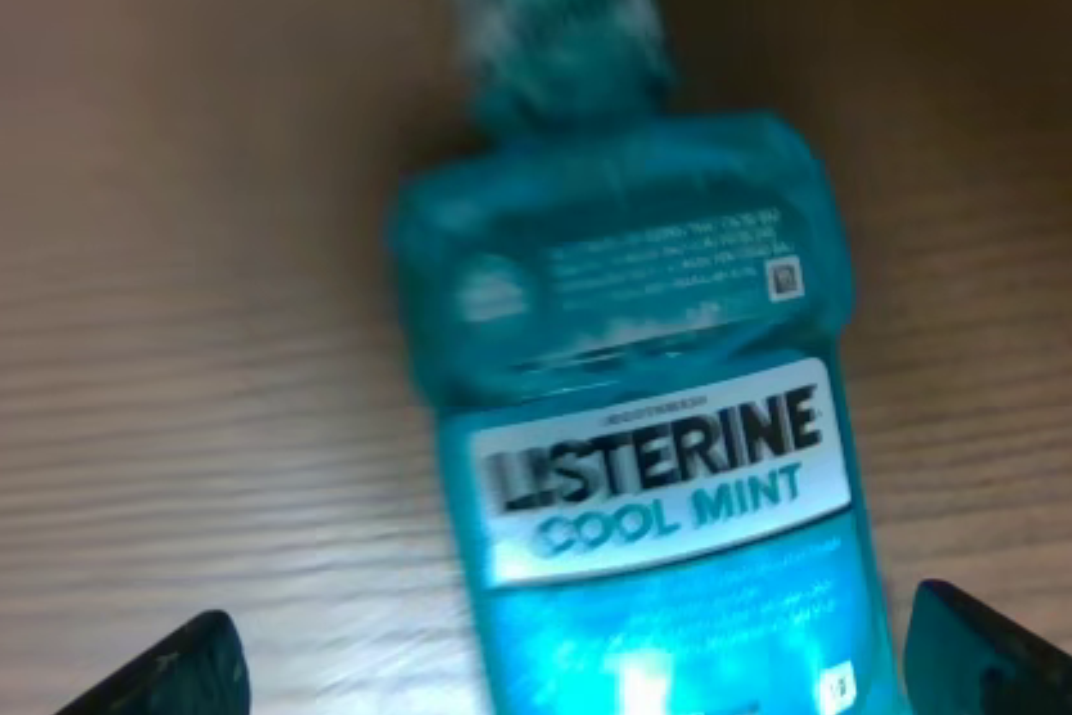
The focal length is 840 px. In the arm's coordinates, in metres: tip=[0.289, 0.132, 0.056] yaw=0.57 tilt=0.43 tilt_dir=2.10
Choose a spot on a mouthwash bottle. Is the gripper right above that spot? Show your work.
Mouthwash bottle: at (625, 428)
Spot straight below the gripper: (551, 597)
Gap right in the image ≈ 0.011 m
Gap up in the image ≈ 0.027 m
Image right, in the arm's axes = (cos(yaw), sin(yaw)) = (cos(0.57), sin(0.57)) = (0.842, 0.540)
Image up, in the arm's axes = (-sin(yaw), cos(yaw)) = (-0.540, 0.842)
Move = gap right · image right + gap up · image up = 0.011 · (0.842, 0.540) + 0.027 · (-0.540, 0.842) = (-0.005, 0.029) m
Target = tip + move = (0.289, 0.132) + (-0.005, 0.029) = (0.284, 0.161) m
Length of the move = √((-0.005)² + 0.029²) = 0.029 m
Lined up (within 0.02 m)? 0.029 ≥ 0.02, so no
